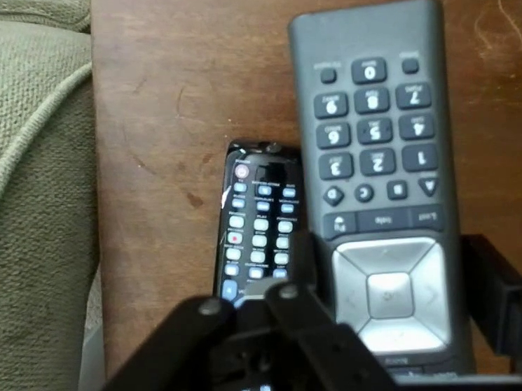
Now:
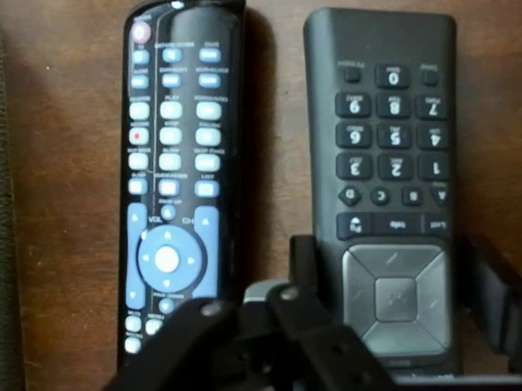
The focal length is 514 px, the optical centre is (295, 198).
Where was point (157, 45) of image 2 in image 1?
[253, 182]
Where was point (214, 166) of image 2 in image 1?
[286, 261]
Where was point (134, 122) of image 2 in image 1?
[232, 228]
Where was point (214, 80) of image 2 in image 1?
[291, 208]
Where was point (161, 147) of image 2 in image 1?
[252, 247]
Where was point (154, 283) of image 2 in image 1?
hidden
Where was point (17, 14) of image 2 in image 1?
[113, 124]
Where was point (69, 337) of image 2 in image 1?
hidden
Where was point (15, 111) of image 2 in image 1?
[107, 194]
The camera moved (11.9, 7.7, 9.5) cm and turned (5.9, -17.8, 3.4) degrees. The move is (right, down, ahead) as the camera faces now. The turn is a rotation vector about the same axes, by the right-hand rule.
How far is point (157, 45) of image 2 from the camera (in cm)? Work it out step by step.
Same point in image 1: (253, 182)
Lens distortion: small
Without the rotation = (253, 182) rotated by (-5.9, 17.8, -3.4) degrees = (416, 233)
Disparity in x = 416 - 157 = 259 px
Pixels from centre = 416 - 295 = 121 px
Depth = (focal length * move right - pixels from centre * move ahead) / disparity = (514 * 11.9 - 121 * 9.5) / 259 = (6116.6 - 1149.5) / 259 = 4967.1 / 259 = 19.2 cm
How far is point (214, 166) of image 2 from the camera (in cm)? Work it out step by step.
Same point in image 1: (286, 261)
Lens distortion: small
Without the rotation = (286, 261) rotated by (-5.9, 17.8, -3.4) degrees = (457, 316)
Disparity in x = 457 - 214 = 243 px
Pixels from centre = 457 - 295 = 162 px
Depth = (focal length * move right - pixels from centre * move ahead) / disparity = (514 * 11.9 - 162 * 9.5) / 243 = (6116.6 - 1539) / 243 = 4577.6 / 243 = 18.8 cm
